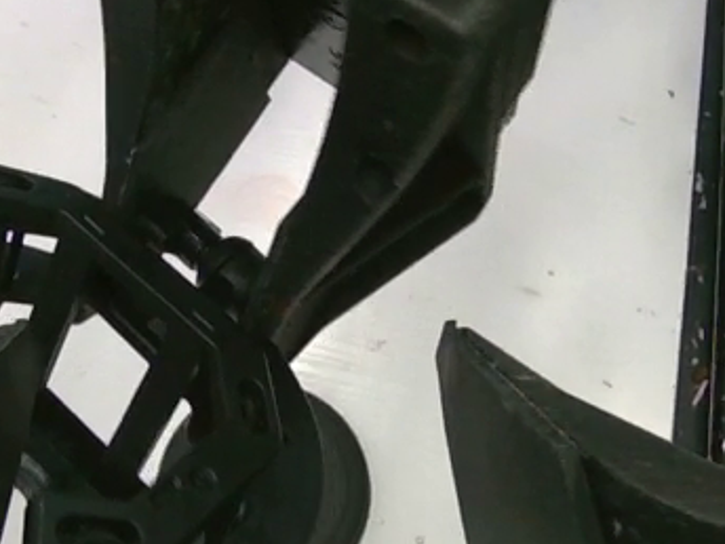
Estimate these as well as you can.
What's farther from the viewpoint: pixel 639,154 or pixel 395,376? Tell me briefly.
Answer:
Pixel 639,154, by depth.
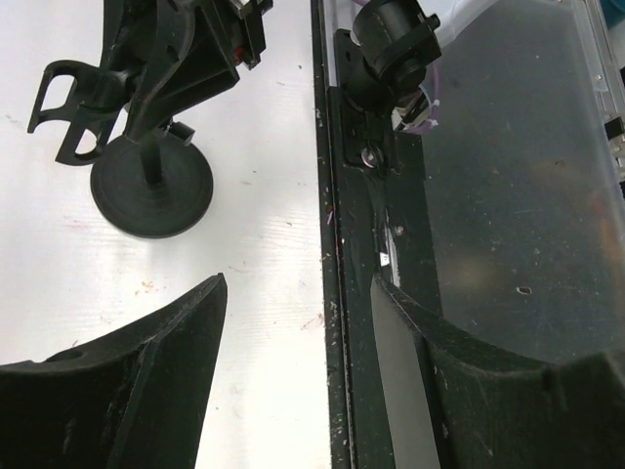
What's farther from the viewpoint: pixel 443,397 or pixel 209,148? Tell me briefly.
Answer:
Pixel 209,148, by depth.
